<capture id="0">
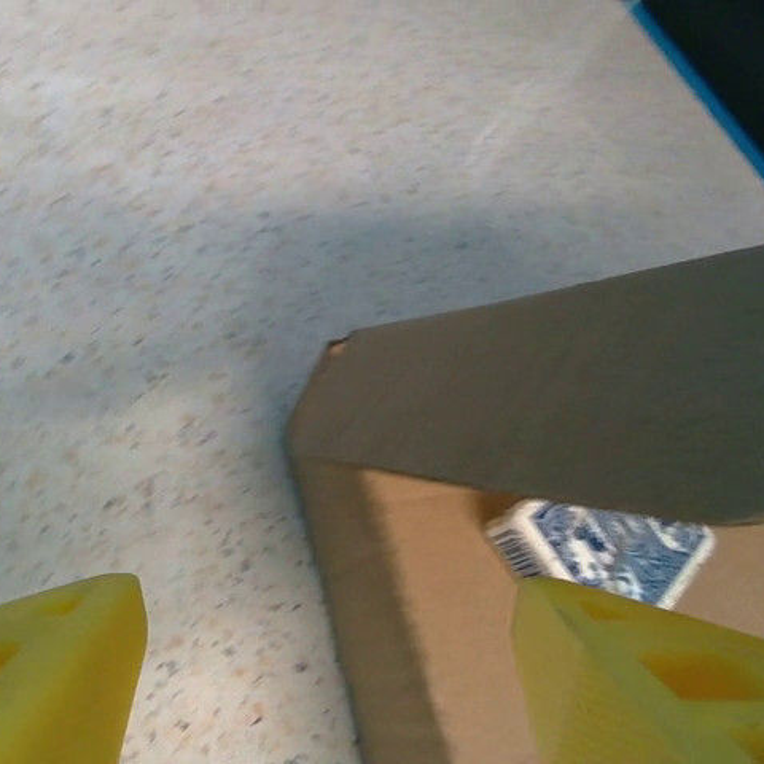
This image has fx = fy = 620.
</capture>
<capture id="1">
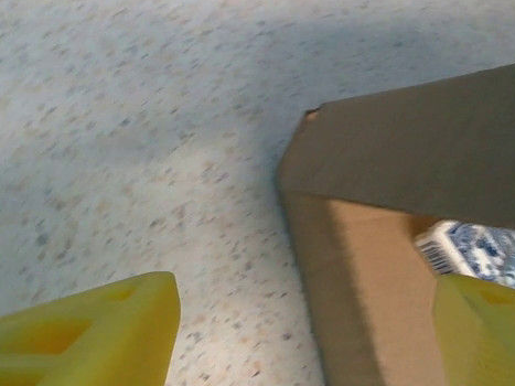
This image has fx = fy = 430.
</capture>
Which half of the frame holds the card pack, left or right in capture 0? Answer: right
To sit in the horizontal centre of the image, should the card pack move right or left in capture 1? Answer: left
